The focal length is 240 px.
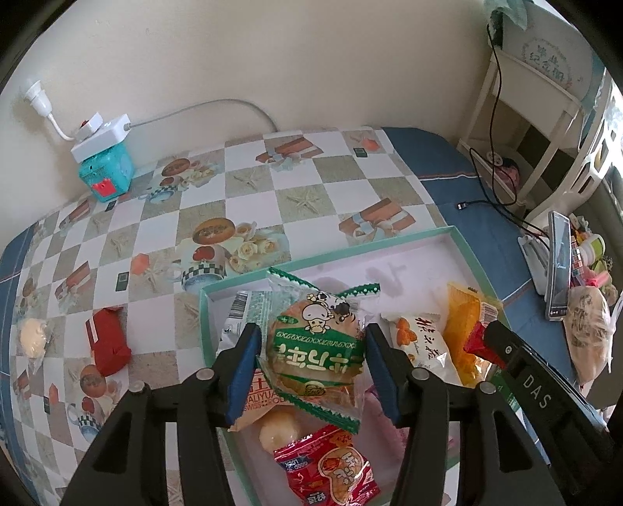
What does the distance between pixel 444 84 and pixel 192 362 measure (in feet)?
2.085

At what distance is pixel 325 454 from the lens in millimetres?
134

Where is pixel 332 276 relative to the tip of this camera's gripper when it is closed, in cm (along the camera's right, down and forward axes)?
(2.3, -2.6, 11.2)

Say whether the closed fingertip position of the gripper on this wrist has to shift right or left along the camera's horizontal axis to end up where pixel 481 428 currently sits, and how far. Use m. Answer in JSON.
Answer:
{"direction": "right", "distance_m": 0.050}

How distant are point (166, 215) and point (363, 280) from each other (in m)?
0.266

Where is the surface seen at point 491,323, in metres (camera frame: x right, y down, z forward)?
(0.134, 0.041, 0.137)

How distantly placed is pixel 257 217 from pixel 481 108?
0.539 meters

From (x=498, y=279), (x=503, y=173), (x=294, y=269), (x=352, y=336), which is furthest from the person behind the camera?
(x=503, y=173)

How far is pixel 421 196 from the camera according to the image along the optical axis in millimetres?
313

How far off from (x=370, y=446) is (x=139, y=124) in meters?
0.485

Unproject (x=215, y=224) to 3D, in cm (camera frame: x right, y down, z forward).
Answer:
(-11.6, -5.3, 27.2)

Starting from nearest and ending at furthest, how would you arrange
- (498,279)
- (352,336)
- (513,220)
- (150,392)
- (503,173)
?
(150,392)
(352,336)
(498,279)
(513,220)
(503,173)

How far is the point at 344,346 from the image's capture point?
0.345 ft

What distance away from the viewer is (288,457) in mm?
126

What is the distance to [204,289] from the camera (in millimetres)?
200

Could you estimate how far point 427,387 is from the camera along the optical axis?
6.6 cm

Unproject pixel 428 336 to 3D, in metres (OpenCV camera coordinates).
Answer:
(0.103, 0.060, 0.186)

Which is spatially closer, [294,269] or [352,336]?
[352,336]

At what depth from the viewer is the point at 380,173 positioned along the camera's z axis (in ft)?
1.095

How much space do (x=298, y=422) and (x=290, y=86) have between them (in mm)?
449

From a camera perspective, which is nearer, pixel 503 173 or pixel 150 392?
pixel 150 392

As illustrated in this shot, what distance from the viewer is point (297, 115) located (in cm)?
36.5

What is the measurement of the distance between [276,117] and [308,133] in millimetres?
66

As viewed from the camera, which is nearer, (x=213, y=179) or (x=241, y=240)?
(x=241, y=240)

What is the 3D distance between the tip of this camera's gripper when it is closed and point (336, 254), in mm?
115

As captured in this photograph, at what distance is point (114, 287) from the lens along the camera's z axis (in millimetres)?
222

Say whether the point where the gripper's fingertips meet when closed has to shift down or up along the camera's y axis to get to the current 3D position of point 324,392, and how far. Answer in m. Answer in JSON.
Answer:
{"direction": "down", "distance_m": 0.023}
